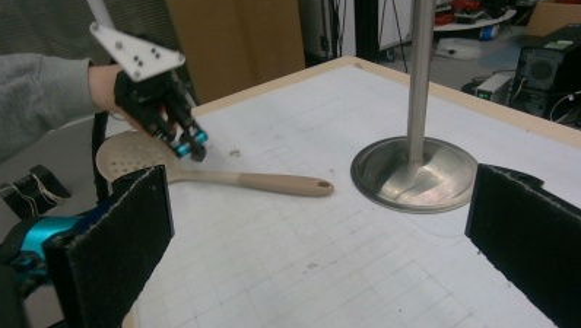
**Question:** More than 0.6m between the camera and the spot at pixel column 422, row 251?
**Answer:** No

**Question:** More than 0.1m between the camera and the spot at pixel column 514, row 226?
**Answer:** No

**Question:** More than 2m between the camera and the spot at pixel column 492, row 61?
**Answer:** Yes

